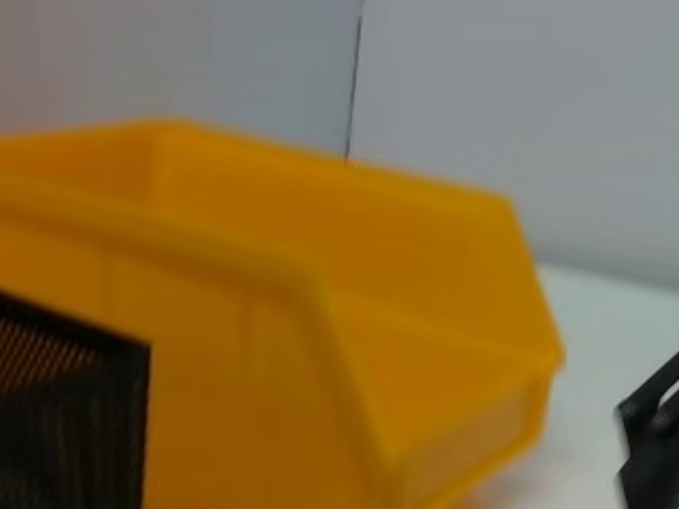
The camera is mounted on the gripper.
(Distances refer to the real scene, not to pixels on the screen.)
**How far is point (404, 395) away from point (618, 357)? Reply in plain English.**
It's about 21.1 centimetres.

**How far away from the viewer does point (211, 155) sit? Reply in plain English.**
Approximately 59.4 centimetres.

**Could you estimate how far point (457, 194) is from the camera? Reply in plain English.**
It's 52.8 centimetres away.

**Which has the lower depth value, point (404, 395) or point (266, 435)? Reply in plain English.**
point (266, 435)

**how far past point (312, 300) is point (618, 357), depth-wise
Reply in plain English.**
Around 30.3 centimetres, I think.

